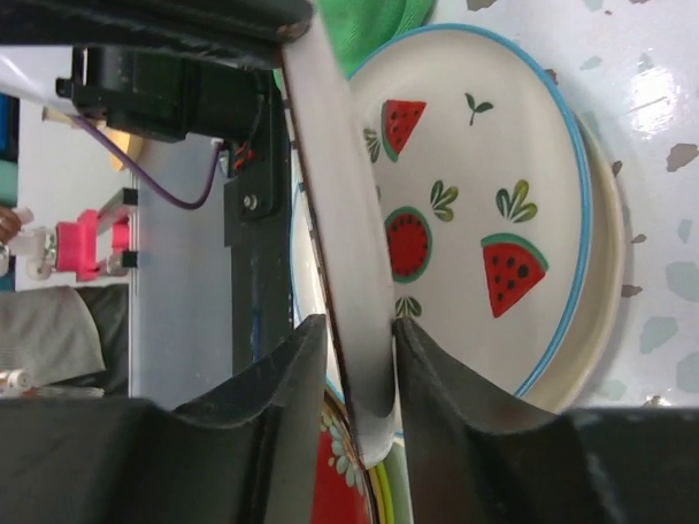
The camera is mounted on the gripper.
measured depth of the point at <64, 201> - 108.5 cm
